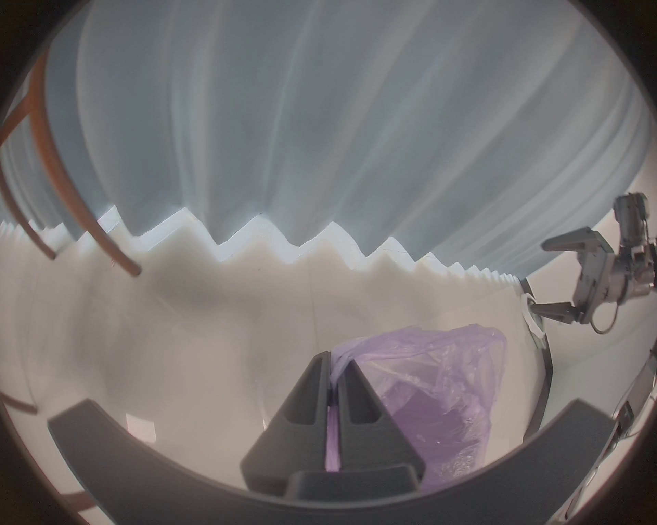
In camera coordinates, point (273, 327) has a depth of 13.1 inches.
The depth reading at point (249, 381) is 10.3 inches.
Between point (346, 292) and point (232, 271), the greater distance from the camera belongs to point (346, 292).
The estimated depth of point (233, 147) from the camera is 8.2 inches.
